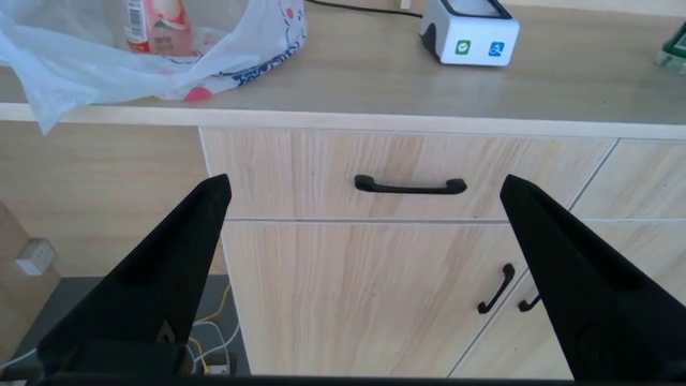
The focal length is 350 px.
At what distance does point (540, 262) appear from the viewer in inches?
4.25

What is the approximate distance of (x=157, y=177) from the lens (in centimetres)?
87.1

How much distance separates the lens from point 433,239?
0.434 metres

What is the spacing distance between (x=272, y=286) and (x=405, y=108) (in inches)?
11.82

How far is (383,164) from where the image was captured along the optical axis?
353 millimetres

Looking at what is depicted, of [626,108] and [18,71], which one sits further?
[626,108]

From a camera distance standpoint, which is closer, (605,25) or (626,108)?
(626,108)

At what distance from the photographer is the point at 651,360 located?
67 mm

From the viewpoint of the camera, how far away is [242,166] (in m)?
0.341

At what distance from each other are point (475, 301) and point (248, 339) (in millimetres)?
371

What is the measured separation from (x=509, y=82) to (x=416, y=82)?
11.2 cm

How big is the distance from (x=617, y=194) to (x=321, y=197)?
1.127ft

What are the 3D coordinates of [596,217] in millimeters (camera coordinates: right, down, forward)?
(308, 22, 430)

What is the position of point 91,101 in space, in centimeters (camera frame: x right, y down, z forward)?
(-19.2, -7.4, 26.1)

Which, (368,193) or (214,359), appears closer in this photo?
(368,193)

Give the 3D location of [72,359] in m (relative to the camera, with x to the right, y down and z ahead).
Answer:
(-0.048, 0.028, 0.061)

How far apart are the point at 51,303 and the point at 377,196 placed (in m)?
1.216

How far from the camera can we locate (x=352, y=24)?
0.503 m

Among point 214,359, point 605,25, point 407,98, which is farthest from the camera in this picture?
point 214,359

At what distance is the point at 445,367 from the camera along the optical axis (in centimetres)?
70.3

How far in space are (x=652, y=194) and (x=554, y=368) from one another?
1.686 feet

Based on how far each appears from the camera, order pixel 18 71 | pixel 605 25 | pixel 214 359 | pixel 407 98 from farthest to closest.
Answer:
1. pixel 214 359
2. pixel 605 25
3. pixel 407 98
4. pixel 18 71

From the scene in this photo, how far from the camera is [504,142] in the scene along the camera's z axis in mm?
344
